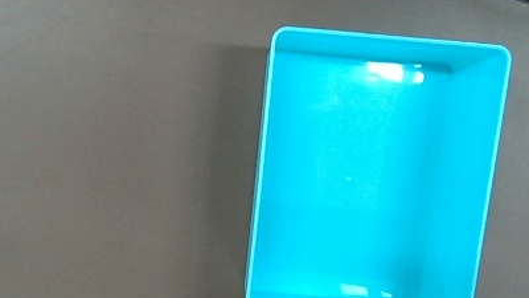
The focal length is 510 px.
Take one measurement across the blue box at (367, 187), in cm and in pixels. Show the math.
Real size ≈ 25.0 cm
Edges: (257, 177), (488, 200)
Size in the image = sqrt((488 - 257)^2 + (200 - 177)^2) = 232 px
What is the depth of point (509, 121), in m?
0.615
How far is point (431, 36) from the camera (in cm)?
60.6
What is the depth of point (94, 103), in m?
0.619
